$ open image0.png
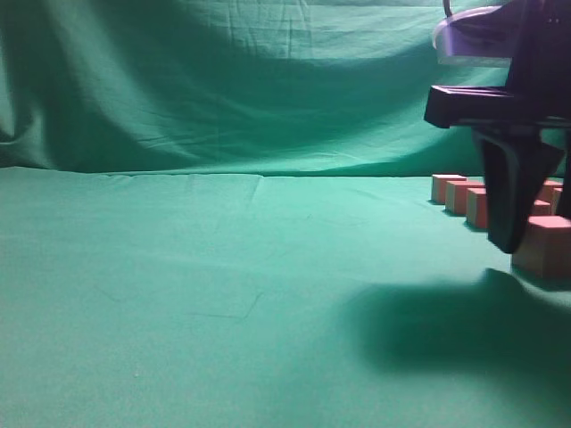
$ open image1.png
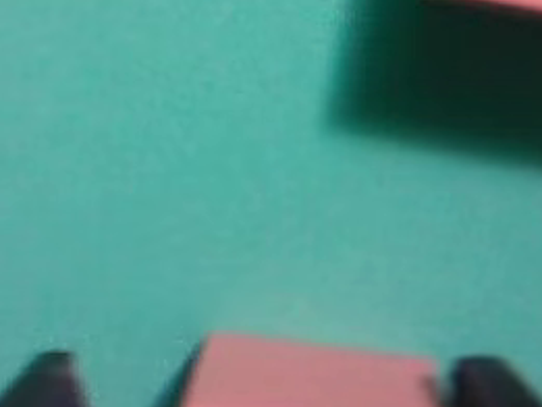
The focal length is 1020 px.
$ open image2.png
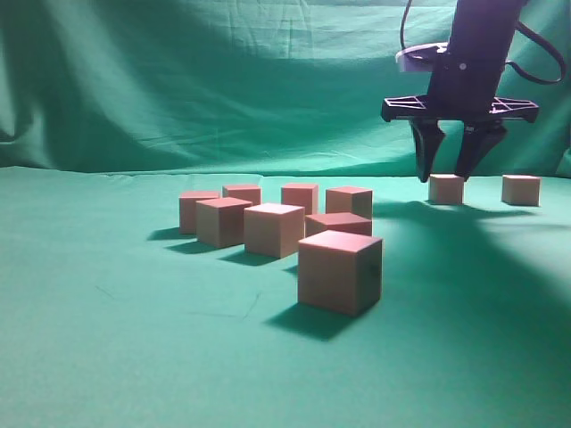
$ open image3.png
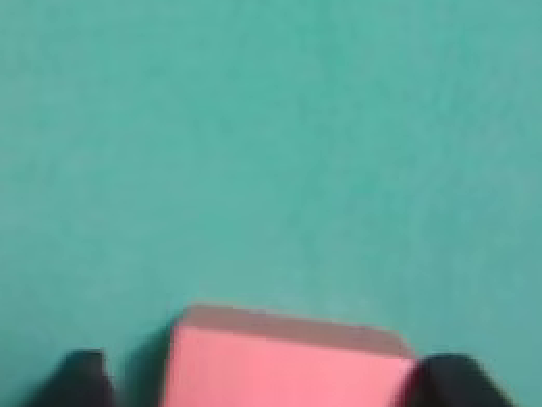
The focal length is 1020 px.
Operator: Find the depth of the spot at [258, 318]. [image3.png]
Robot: Roughly 137 mm.
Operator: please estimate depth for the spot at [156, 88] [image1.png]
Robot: That's 130 mm.
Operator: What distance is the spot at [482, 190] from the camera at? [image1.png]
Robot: The spot at [482, 190] sits about 132 mm away.
